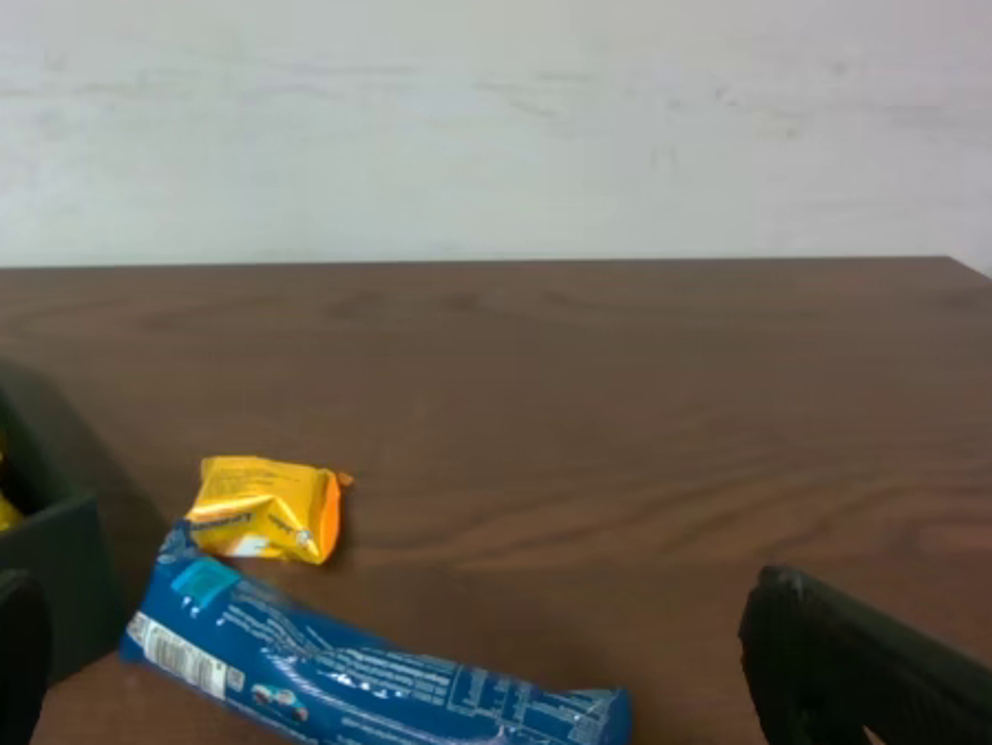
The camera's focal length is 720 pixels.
[request] Looking at the fingertips, which is closer: the blue packet located at (365, 701) or the yellow packet located at (261, 516)?
[reply] The blue packet
